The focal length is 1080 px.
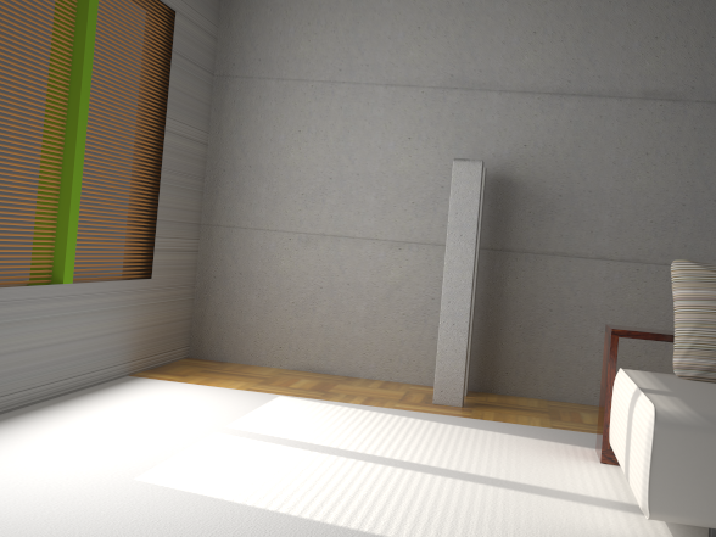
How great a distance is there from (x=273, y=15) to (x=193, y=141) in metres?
1.26

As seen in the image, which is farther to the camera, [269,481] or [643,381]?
[643,381]

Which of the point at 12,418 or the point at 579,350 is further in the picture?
the point at 579,350

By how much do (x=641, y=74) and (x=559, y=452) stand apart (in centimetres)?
336

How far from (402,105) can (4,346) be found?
4.05 metres

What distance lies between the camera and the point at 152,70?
7.44 m

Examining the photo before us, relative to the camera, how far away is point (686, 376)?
5.53 meters

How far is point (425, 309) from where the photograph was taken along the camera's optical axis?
843 centimetres

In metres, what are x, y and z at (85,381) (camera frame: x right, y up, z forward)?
(-1.69, -0.70, 6.60)

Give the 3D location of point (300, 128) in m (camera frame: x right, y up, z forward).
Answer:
(-0.46, 1.12, 8.56)

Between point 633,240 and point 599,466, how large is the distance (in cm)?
282

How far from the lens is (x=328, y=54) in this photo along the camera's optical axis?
8522 millimetres

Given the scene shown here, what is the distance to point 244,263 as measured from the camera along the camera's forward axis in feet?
28.3

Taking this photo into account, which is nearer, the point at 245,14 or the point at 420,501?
the point at 420,501

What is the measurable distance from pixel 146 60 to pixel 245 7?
1.24 metres

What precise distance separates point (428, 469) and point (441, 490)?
0.42 meters

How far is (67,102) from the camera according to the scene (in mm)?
6105

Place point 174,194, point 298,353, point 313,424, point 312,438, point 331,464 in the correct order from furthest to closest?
point 298,353 → point 174,194 → point 313,424 → point 312,438 → point 331,464

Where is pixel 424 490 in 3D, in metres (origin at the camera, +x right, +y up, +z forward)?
(0.29, -0.97, 4.81)

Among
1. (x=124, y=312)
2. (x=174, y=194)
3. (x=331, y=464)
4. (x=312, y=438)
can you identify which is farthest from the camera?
(x=174, y=194)

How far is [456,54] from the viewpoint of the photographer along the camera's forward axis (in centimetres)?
837

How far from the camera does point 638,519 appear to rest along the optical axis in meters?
4.70

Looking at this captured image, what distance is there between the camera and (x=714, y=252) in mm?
8119
